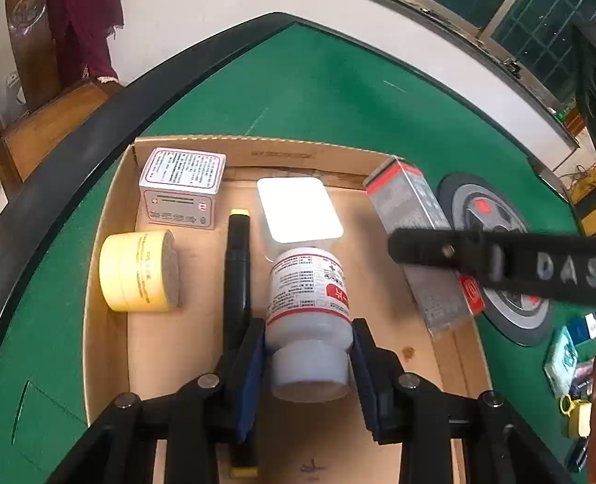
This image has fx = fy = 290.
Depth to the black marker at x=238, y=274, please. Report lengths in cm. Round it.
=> 15 centimeters or so.
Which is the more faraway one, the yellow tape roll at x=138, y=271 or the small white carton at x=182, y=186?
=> It's the small white carton.
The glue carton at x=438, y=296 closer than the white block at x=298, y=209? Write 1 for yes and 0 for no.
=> 1
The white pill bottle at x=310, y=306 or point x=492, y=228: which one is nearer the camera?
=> The closer one is the white pill bottle at x=310, y=306.
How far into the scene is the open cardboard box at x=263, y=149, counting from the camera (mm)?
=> The depth is 180 millimeters.
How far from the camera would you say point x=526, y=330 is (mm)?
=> It's about 215 millimeters away.
